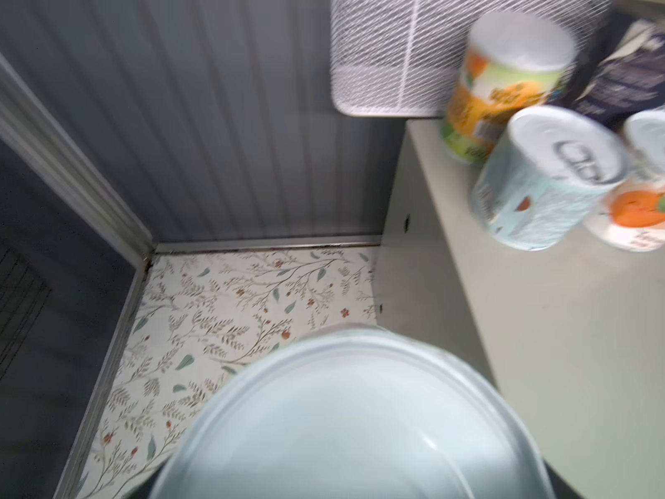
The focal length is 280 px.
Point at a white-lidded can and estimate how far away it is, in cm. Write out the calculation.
Position in the image: (557, 161)
Endpoints: (505, 133), (583, 216)
Span in pixels = sqrt((583 - 505)^2 + (216 - 133)^2) = 114 px
True span ≈ 7.1 cm
Distance = focal length * true span / span in pixels = 280 * 7.1 / 114 = 17.4 cm
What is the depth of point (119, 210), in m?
0.54
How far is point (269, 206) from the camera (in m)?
0.58
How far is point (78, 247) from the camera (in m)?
0.48
